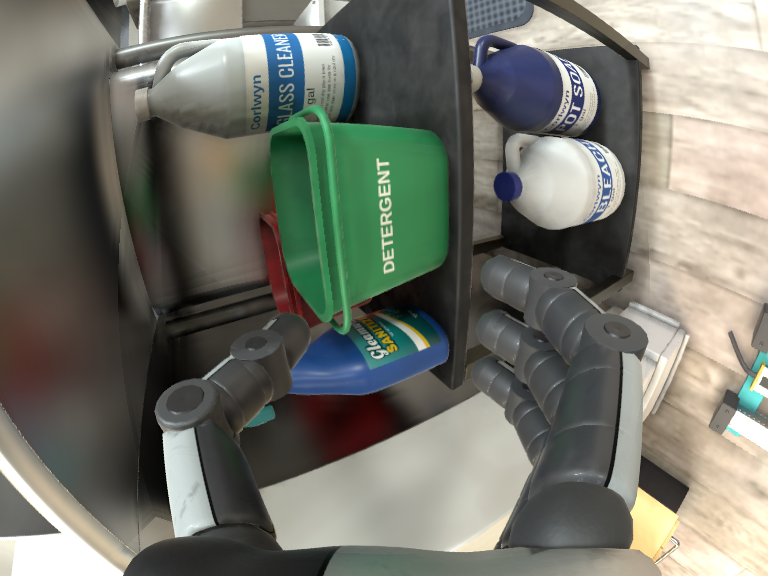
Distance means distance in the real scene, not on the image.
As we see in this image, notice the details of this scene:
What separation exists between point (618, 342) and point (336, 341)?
0.310 meters

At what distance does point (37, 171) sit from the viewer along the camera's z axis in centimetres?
15.3

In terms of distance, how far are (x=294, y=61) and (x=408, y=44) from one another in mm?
138

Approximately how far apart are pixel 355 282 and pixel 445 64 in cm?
21.1

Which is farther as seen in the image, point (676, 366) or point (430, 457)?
point (676, 366)

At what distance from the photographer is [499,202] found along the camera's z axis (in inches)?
36.38

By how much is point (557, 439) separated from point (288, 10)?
5.982 ft

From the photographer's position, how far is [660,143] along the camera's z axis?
468 millimetres

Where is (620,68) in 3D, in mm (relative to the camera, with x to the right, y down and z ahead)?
(443, -411, 429)

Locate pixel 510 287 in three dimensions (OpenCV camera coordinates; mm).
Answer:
(42, 0, 107)

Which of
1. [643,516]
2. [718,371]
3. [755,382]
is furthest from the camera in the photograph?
[643,516]

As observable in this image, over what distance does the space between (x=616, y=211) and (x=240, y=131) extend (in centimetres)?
66.6

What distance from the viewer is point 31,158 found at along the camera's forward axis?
142 millimetres

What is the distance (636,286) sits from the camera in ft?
1.988

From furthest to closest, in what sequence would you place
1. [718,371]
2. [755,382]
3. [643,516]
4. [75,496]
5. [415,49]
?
[643,516], [718,371], [755,382], [415,49], [75,496]

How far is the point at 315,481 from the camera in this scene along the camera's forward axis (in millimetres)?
348

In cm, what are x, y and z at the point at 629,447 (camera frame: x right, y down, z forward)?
(3.9, 2.5, 3.9)

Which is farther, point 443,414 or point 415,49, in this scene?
point 443,414

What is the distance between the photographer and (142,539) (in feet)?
0.552

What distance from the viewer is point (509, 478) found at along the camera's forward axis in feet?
1.087

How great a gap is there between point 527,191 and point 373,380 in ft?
1.125

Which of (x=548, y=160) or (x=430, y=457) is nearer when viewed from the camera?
(x=430, y=457)

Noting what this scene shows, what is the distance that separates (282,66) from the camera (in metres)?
0.323
